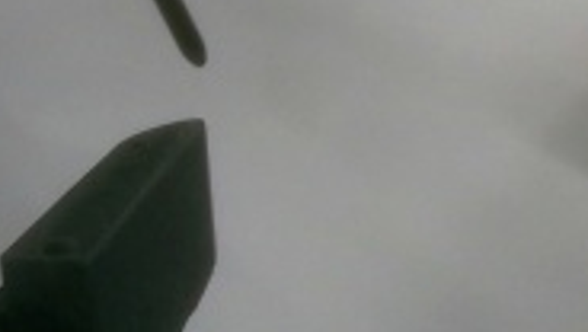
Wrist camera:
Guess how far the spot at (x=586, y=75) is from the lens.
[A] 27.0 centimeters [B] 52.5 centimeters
[A] 27.0 centimeters
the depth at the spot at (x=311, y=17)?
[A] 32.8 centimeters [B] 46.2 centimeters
[A] 32.8 centimeters
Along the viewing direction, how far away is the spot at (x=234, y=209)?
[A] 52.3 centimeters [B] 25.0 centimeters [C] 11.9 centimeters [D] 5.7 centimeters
[B] 25.0 centimeters
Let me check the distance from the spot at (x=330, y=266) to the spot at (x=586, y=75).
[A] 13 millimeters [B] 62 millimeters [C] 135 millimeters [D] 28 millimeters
[C] 135 millimeters
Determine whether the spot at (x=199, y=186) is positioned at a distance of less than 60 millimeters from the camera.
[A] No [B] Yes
[A] No
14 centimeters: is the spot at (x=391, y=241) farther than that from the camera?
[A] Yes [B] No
[A] Yes
